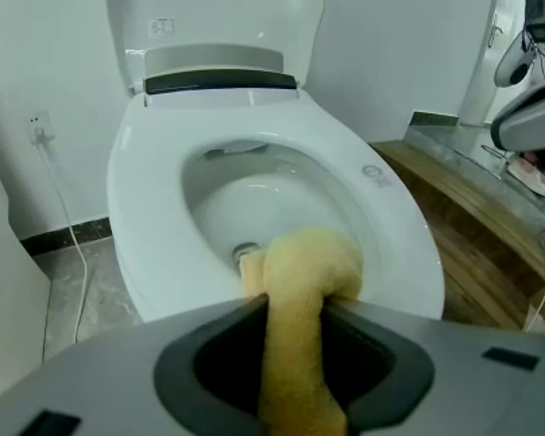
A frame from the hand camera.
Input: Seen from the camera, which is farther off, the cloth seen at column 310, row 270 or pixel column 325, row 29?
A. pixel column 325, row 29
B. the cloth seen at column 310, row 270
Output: A. pixel column 325, row 29
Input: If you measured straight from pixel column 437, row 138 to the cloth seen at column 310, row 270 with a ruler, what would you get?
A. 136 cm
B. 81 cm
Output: A. 136 cm
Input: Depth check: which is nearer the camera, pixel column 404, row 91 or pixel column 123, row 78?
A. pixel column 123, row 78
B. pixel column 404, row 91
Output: A. pixel column 123, row 78
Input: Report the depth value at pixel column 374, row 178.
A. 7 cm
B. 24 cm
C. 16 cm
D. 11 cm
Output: B. 24 cm
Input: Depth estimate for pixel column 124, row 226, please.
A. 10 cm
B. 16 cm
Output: B. 16 cm
